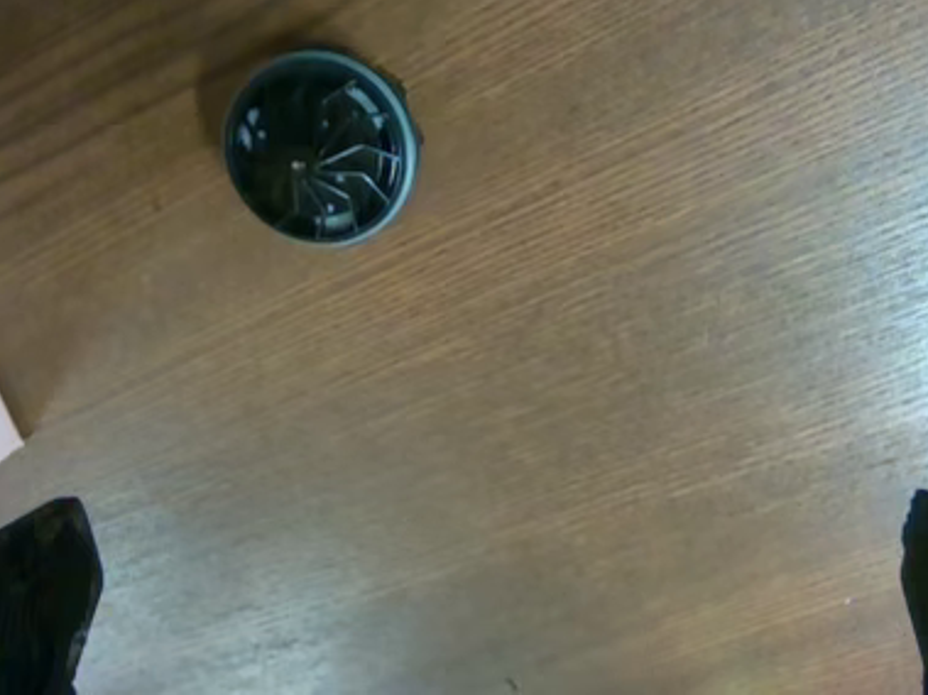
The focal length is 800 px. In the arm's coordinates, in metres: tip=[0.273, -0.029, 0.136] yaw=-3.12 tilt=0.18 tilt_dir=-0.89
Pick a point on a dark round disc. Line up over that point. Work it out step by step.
Dark round disc: at (321, 145)
Going straight down, the gripper lands at: (535, 228)
Gap right in the image ~ -0.056 m
Gap up in the image ~ 0.027 m
Image right, in the arm's axes = (cos(yaw), sin(yaw)) = (cos(-3.12), sin(-3.12)) = (-1.000, -0.022)
Image up, in the arm's axes = (-sin(yaw), cos(yaw)) = (0.022, -1.000)
Move = gap right * image right + gap up * image up = -0.056 * (-1.000, -0.022) + 0.027 * (0.022, -1.000) = (0.057, -0.026) m
New position = tip + move = (0.273, -0.029) + (0.057, -0.026) = (0.330, -0.055) m
Length of the move = sqrt(0.057**2 + (-0.026)**2) = 0.063 m
Lined up already (within 0.02 m)? 0.063 >= 0.02, so no
